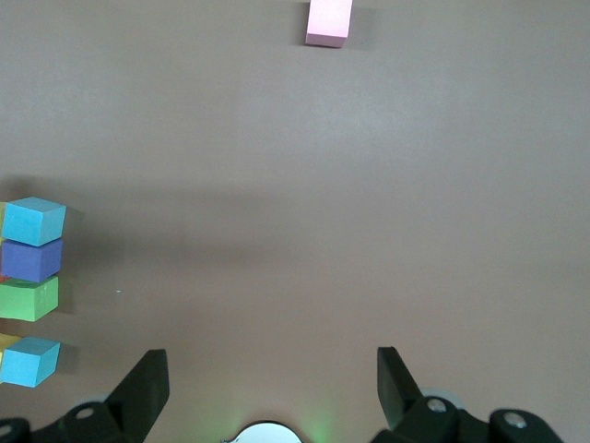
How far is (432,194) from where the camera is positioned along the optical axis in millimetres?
620

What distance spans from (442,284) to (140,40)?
663 mm

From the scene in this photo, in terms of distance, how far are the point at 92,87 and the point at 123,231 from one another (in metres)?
0.244

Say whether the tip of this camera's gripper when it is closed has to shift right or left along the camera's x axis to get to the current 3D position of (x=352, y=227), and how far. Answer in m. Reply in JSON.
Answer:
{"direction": "right", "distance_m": 0.109}

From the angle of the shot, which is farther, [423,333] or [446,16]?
[423,333]

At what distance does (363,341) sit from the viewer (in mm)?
680

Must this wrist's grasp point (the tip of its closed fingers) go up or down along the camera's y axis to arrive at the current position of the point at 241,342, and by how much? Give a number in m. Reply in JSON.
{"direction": "down", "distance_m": 0.169}

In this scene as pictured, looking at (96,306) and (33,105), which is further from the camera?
(96,306)

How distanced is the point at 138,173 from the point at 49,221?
163 millimetres

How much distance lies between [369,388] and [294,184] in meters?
0.428

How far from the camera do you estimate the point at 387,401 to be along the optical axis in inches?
5.13

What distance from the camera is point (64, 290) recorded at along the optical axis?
655 millimetres

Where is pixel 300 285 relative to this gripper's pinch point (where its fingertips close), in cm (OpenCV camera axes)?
(1.6, 5.5, 49.1)

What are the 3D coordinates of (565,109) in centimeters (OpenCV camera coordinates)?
(44.7, -18.9, 58.9)

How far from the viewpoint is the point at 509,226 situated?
63.3 cm

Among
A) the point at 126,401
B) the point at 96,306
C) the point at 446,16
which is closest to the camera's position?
the point at 126,401

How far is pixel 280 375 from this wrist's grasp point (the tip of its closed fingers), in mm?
582

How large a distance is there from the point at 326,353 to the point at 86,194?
1.724 ft

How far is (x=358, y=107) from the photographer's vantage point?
1.929 ft

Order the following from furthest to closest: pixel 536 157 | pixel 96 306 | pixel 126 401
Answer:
pixel 96 306, pixel 536 157, pixel 126 401

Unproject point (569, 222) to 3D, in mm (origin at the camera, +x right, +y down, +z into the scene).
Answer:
(486, 0, 631)

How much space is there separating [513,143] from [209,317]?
61.8 centimetres

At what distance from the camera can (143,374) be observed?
0.417ft

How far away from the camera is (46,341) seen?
0.670m

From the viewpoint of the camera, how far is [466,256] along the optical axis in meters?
0.644

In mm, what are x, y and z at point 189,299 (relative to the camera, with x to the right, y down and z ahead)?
(-200, 142, 660)
